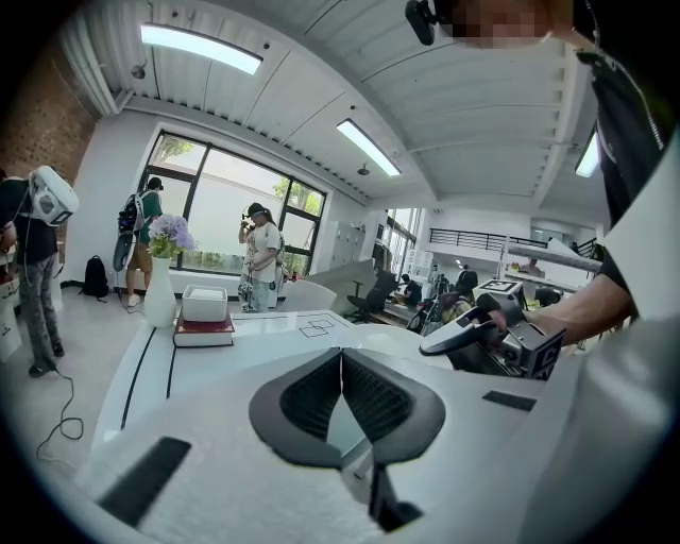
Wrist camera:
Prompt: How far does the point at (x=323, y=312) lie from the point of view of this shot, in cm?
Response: 83 cm.

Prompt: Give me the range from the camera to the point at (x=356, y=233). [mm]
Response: Estimated at 3608 mm.

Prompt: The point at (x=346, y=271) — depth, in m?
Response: About 3.32 m from the camera.

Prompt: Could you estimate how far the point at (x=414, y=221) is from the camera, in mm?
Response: Close to 5181 mm.

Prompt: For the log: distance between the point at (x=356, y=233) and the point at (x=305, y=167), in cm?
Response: Just about 177 cm.

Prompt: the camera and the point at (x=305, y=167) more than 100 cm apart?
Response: Yes.

